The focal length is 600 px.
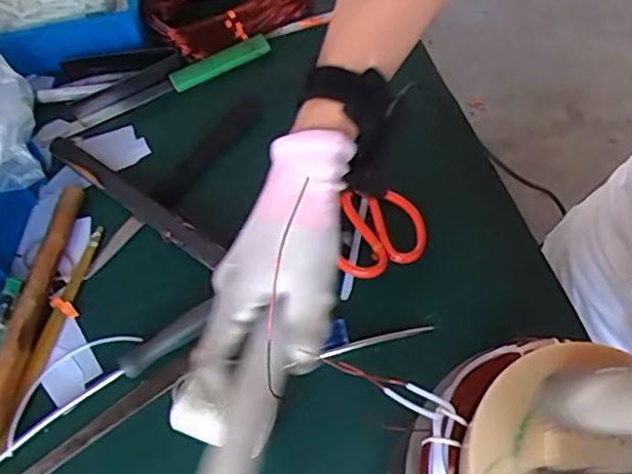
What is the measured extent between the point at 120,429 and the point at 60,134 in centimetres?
32.2

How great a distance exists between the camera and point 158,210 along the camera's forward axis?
22.02 inches

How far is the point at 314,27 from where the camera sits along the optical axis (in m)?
0.704

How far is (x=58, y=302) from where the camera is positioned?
55.0cm

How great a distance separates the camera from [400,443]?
1.438 ft

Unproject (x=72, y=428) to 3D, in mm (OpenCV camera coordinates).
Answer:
(-193, 151, 495)

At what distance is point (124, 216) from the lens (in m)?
0.600

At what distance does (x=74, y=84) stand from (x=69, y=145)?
87 mm

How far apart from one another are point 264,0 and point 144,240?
316mm

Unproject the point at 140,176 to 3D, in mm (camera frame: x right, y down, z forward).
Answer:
(-175, -61, 608)

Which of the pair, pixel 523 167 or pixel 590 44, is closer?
pixel 523 167

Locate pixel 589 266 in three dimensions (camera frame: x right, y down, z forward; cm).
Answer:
(24.4, 2.6, 51.9)

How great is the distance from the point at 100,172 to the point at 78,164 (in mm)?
24

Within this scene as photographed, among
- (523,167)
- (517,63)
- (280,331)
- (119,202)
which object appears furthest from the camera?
(517,63)

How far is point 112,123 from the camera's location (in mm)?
652

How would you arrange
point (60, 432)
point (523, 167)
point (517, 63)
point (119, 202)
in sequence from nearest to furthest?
point (60, 432)
point (119, 202)
point (523, 167)
point (517, 63)

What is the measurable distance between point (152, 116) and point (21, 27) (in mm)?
159

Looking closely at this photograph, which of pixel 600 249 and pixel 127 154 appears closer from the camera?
pixel 600 249

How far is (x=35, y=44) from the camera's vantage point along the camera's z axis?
2.099ft

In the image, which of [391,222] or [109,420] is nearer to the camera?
[109,420]

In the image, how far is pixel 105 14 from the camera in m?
0.636

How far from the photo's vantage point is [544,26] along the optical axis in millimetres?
1642

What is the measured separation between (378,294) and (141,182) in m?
0.263
